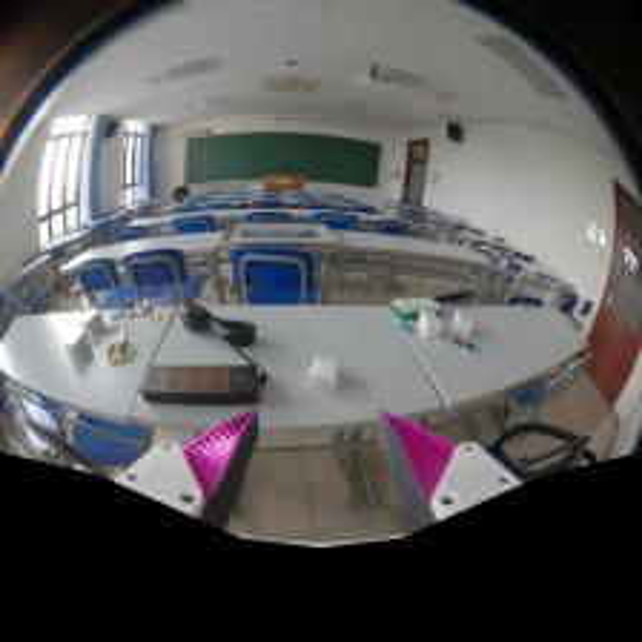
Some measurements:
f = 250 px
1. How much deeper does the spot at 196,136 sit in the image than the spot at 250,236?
The gap is 3.35 meters.
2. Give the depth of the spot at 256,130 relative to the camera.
It's about 4.99 meters away.
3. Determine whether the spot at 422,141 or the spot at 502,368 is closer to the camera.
Going with the spot at 502,368.
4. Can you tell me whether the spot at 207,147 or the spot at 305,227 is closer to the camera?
Closer: the spot at 305,227
